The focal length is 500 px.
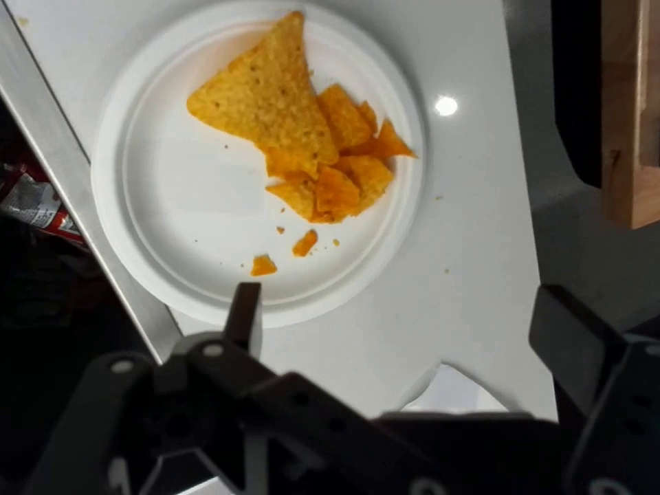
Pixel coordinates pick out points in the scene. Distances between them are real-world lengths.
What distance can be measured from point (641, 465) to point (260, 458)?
63 millimetres

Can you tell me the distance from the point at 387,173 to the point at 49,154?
0.488 feet

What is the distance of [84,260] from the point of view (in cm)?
57.0

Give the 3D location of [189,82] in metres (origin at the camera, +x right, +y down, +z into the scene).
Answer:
(-0.060, -0.070, 0.212)

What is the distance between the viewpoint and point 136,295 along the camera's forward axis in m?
0.241

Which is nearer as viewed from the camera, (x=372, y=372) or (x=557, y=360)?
(x=557, y=360)

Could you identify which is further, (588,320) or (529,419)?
(588,320)

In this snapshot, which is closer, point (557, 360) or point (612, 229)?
point (557, 360)

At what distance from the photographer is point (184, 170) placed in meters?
0.225

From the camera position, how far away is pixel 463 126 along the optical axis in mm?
261

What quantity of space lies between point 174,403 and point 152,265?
0.128m

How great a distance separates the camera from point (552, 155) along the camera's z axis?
52.98 inches

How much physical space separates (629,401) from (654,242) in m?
1.732

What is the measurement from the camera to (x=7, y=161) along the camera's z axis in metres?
0.444

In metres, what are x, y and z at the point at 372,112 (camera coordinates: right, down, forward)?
(0.020, -0.063, 0.238)

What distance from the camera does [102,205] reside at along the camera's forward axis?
21.0cm

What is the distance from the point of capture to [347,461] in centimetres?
7.4
